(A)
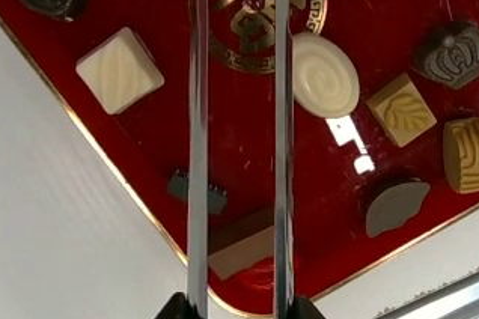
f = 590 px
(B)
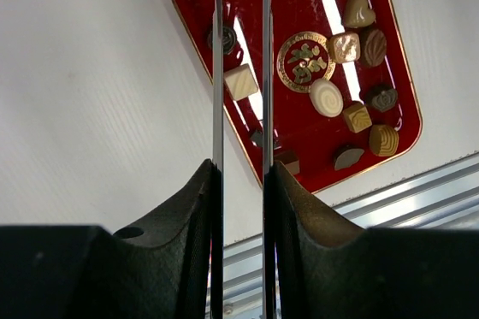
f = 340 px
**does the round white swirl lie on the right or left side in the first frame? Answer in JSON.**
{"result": "right"}

